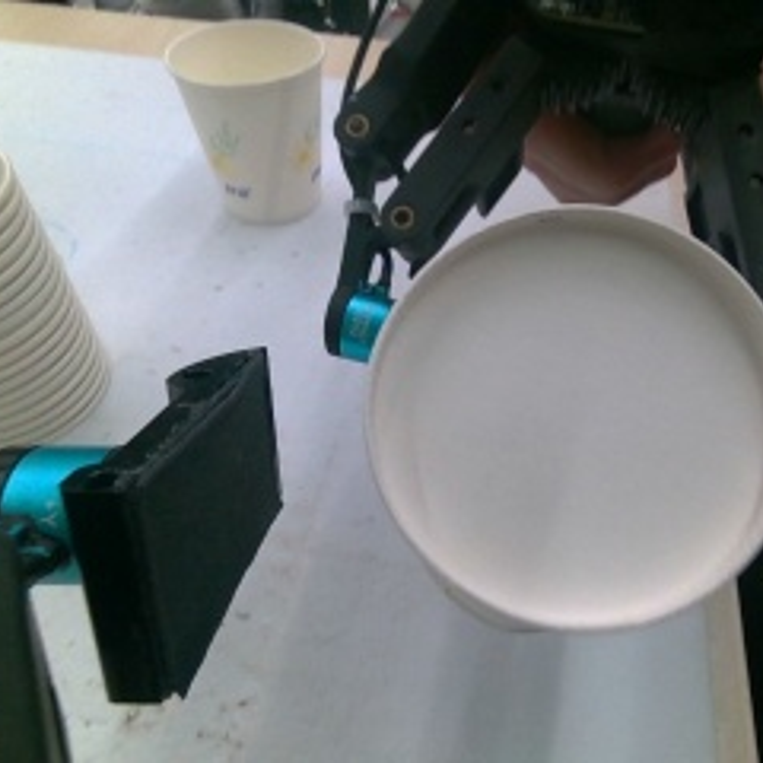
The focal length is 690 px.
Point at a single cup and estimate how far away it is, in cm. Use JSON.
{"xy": [246, 109], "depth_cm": 31.0}
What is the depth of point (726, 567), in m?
0.084
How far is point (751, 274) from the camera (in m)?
0.136
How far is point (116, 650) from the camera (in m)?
0.071
